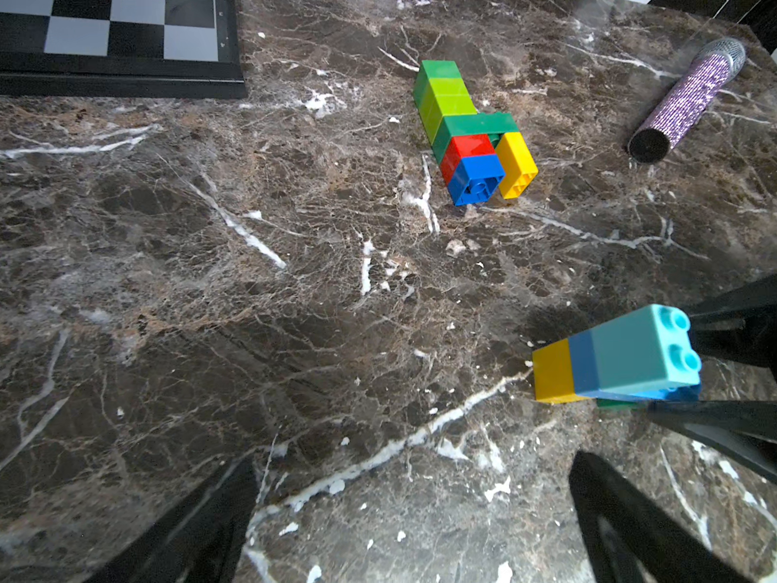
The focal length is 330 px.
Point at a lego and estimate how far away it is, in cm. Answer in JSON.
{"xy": [479, 173], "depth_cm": 24.0}
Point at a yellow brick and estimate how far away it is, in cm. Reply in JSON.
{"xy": [553, 381], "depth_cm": 20.3}
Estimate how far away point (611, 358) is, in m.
0.162
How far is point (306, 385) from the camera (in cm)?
19.0
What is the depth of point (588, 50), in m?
0.402
